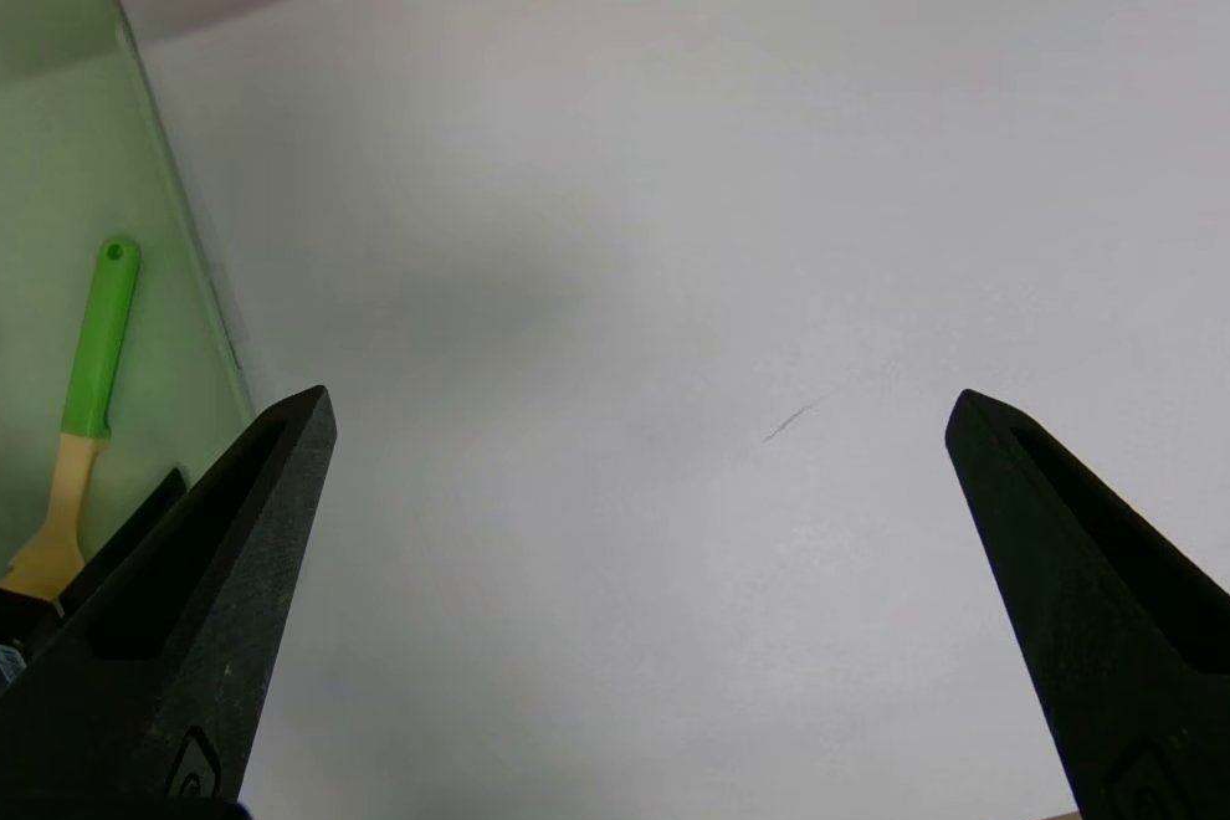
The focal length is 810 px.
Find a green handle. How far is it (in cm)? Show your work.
Position in the image: (111, 290)
Endpoints: (83, 437), (120, 236)
Apparent size = √((120 - 83)² + (437 - 236)²) = 204 px
Physical size ≈ 7.8 cm
Distance from the camera = focal length × physical size / apparent size = 810 × 7.8 / 204 = 31.0 cm
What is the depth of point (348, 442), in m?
0.319
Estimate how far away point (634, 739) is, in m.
0.331
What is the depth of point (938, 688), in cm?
32.6
